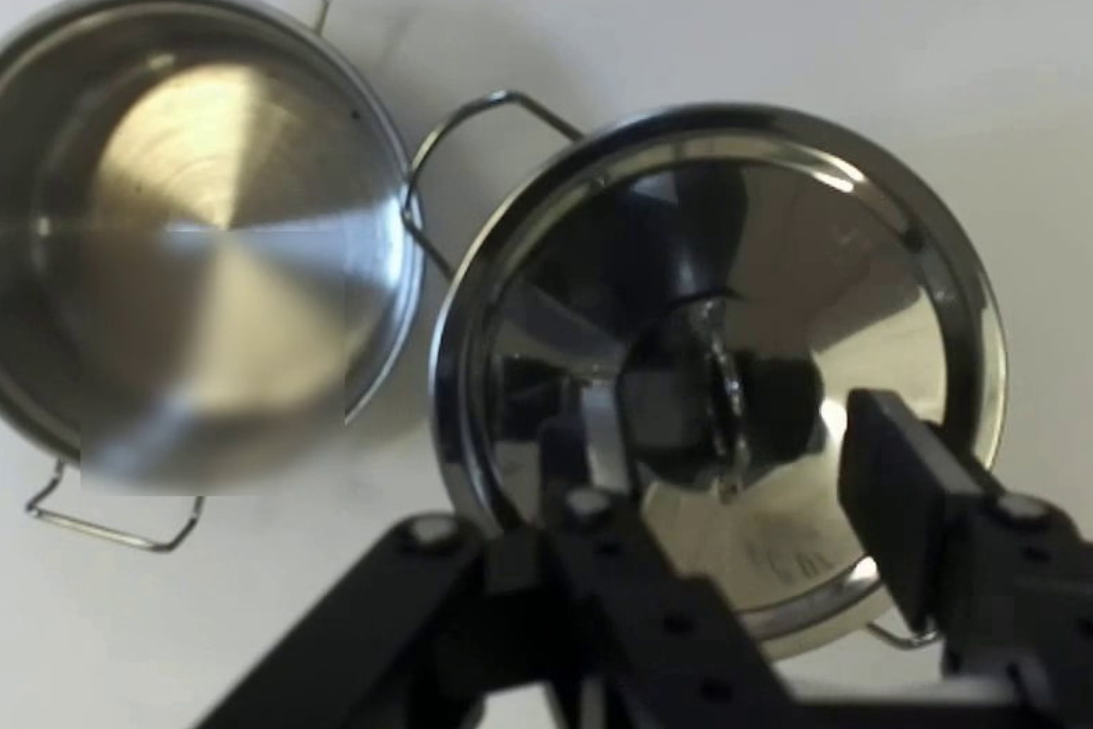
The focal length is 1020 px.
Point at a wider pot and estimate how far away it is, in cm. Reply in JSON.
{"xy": [169, 252], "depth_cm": 23.7}
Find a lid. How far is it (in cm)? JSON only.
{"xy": [723, 273], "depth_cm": 18.1}
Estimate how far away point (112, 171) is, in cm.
23.4
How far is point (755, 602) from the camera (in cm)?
18.6
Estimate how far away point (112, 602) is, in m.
0.26
